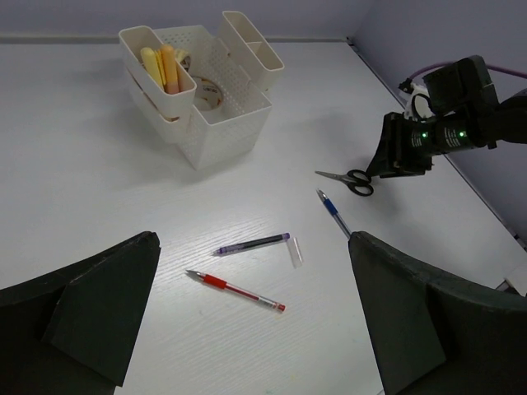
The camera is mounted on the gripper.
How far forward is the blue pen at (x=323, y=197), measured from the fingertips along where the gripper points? 0.274 m ahead.
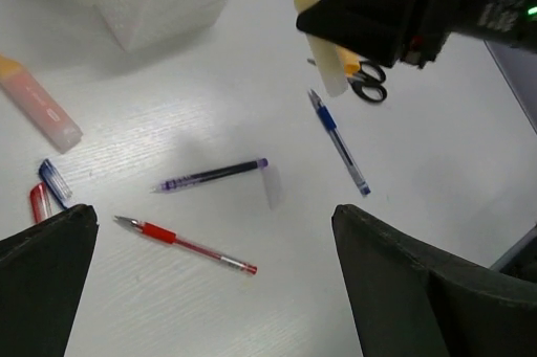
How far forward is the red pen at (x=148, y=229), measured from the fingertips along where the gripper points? 0.096 m ahead.
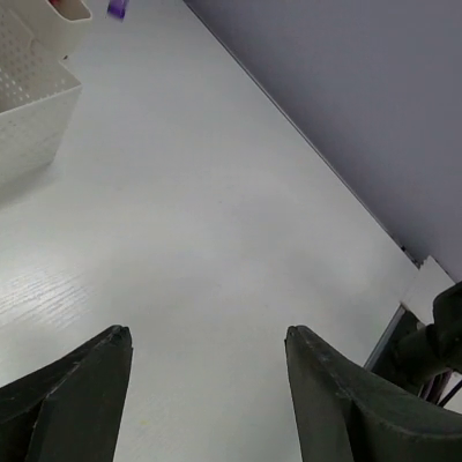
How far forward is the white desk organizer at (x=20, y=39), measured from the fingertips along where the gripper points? 0.339 m ahead.
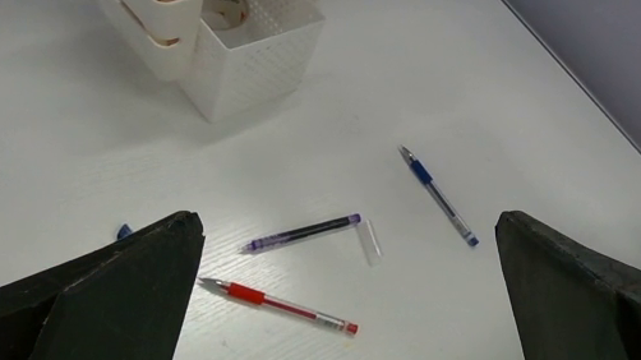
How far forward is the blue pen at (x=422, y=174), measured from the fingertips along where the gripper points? 0.261 m ahead.
